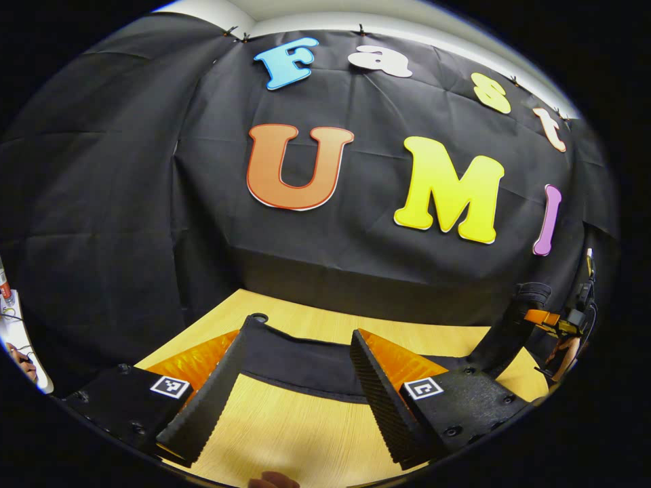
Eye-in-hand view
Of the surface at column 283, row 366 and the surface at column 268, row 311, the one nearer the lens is the surface at column 283, row 366.
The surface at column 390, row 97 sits 53cm from the camera.
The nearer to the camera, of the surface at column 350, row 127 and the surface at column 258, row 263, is the surface at column 350, row 127.
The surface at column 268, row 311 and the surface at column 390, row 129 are 73cm apart.
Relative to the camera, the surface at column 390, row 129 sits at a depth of 55cm.
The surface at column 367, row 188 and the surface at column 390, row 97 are 38cm apart.
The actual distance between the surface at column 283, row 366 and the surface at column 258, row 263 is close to 39cm.
